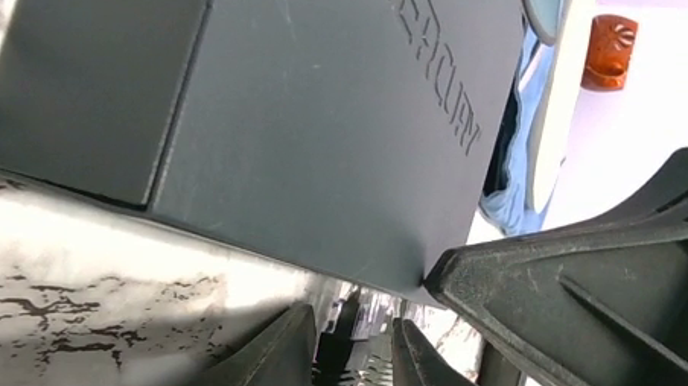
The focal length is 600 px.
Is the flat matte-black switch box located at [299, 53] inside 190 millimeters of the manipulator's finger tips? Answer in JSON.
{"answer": true}
